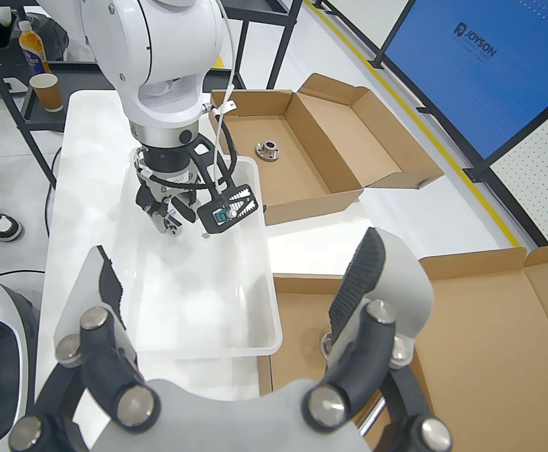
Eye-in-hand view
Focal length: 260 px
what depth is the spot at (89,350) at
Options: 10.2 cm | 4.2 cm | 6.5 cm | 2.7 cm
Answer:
6.5 cm
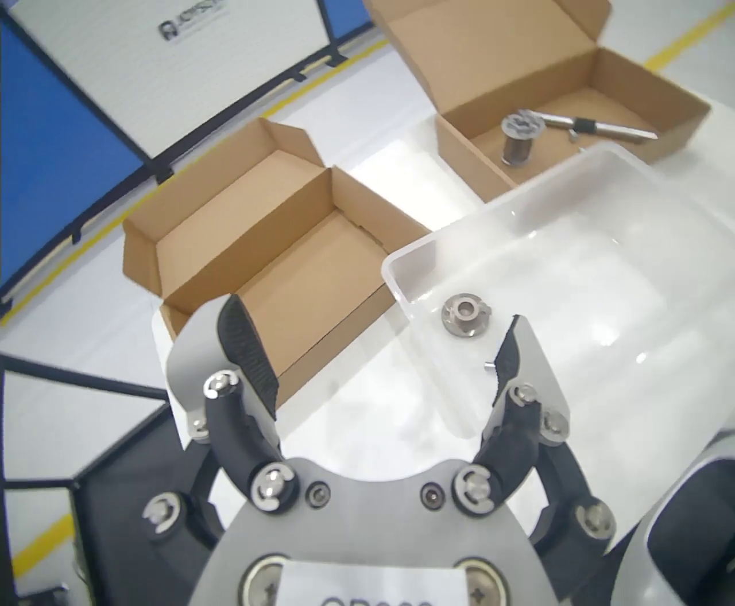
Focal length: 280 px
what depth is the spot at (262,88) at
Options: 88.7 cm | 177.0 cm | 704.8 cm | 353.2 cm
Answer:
177.0 cm
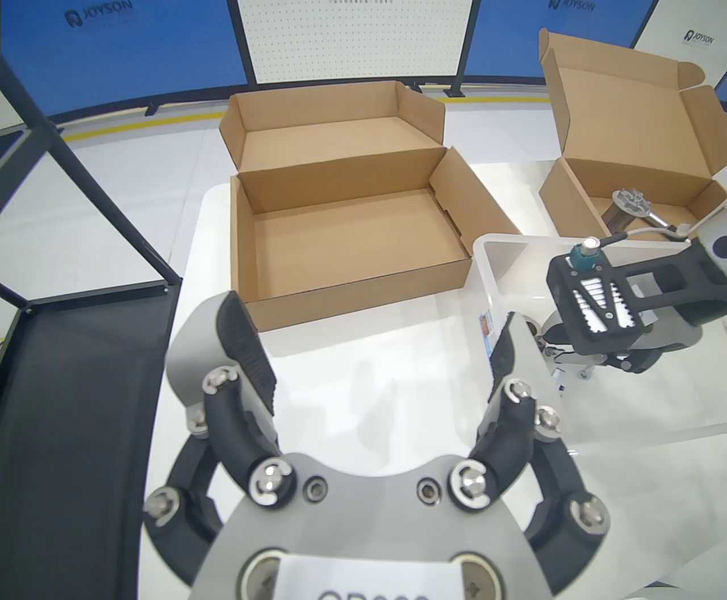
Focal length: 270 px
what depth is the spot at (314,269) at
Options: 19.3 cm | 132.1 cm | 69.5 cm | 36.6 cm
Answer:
36.6 cm
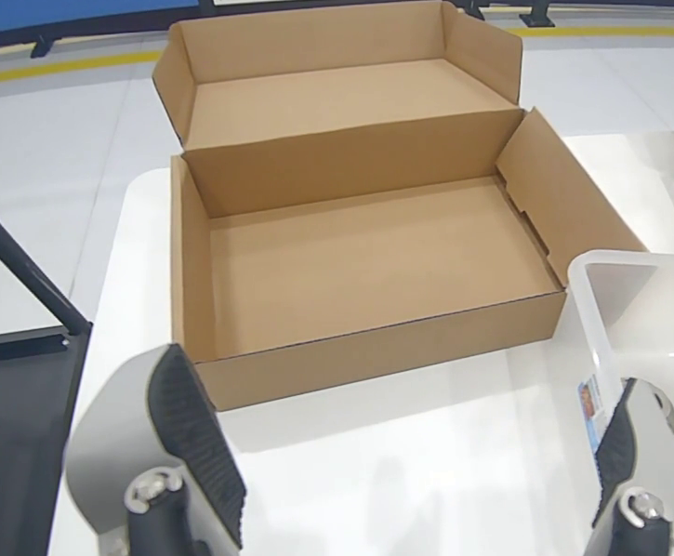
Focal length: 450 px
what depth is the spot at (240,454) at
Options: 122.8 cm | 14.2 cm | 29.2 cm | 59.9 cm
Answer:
29.2 cm
